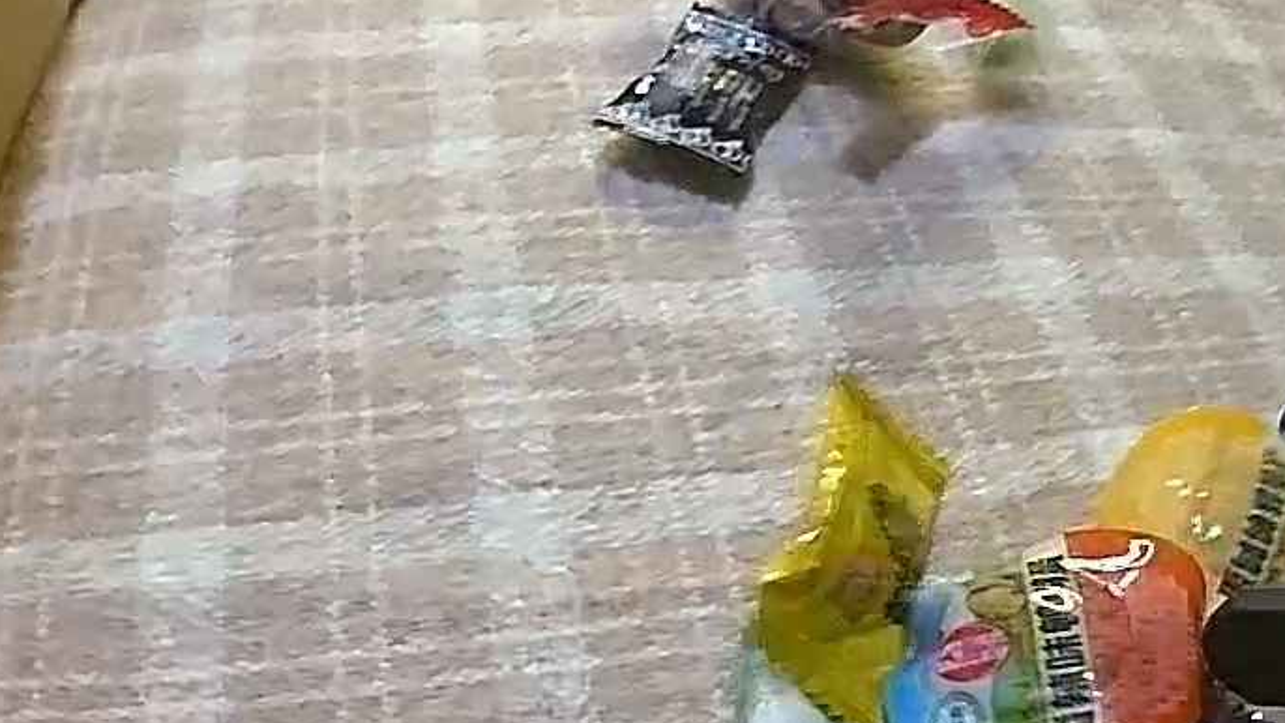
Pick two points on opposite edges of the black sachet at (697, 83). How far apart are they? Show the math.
Actual size ≈ 2.6 cm
Opposite edges: (655, 59), (773, 126)
Size in pixels = sqrt((773 - 655)^2 + (126 - 59)^2) = 136 px
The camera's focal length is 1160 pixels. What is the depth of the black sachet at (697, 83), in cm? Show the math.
Distance = focal length * actual size / size in pixels = 1160 * 2.6 / 136 = 22.2 cm
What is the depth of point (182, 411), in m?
0.154
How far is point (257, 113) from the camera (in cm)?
19.2
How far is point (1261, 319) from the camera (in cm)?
21.6
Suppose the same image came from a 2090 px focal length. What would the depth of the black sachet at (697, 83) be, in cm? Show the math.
Distance = focal length * actual size / size in pixels = 2090 * 2.6 / 136 = 40.0 cm
